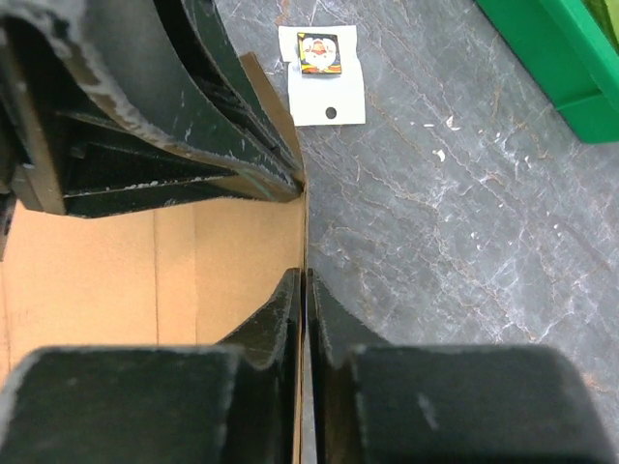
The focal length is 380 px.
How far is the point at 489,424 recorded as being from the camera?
30 mm

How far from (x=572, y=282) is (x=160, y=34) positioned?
0.35 metres

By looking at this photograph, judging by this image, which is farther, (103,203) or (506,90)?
(506,90)

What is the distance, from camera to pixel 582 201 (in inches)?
12.01

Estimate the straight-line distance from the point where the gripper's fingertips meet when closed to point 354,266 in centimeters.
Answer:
11.6

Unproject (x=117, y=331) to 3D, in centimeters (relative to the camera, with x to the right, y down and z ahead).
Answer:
(-11.0, 5.7, 21.7)

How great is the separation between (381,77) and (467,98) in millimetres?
69

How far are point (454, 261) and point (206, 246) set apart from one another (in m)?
0.18

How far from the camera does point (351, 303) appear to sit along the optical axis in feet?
0.86

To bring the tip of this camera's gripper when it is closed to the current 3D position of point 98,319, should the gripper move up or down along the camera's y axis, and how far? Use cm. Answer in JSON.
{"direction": "down", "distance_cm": 3.1}

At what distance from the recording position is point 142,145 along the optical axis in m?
0.10

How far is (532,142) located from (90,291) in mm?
324

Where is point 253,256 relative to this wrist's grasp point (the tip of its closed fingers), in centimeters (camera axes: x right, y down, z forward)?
(-2.6, -0.6, 5.1)

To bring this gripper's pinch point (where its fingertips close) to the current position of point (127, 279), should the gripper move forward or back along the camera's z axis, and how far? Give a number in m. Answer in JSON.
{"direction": "forward", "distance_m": 0.064}

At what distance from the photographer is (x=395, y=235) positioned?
26.6 cm

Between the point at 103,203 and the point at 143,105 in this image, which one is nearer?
the point at 143,105

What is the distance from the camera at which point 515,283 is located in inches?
11.53

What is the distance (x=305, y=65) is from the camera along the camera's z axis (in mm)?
235

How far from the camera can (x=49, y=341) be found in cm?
21.3

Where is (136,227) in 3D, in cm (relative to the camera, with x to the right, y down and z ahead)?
(-9.6, -0.3, 21.1)

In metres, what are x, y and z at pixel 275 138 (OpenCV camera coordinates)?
(-0.011, -0.031, 0.124)

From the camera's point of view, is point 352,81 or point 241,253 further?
point 352,81

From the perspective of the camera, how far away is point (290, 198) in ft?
0.49

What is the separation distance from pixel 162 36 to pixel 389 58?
0.23m

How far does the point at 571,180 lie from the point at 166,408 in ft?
1.17

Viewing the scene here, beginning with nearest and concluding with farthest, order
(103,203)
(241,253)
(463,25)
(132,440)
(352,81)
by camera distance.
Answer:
(132,440)
(103,203)
(241,253)
(352,81)
(463,25)

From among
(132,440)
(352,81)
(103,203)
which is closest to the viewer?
(132,440)
